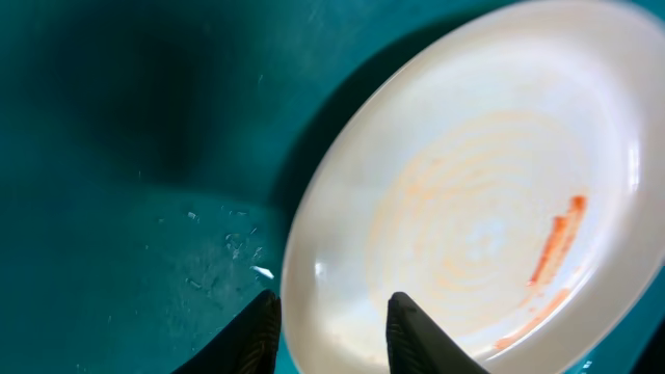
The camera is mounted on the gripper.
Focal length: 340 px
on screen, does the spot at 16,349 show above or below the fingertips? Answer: Below.
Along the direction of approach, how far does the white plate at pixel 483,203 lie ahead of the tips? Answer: About 5.0 cm.
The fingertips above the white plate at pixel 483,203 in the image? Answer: No.
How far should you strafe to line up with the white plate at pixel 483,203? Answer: Right: 6.1 cm.
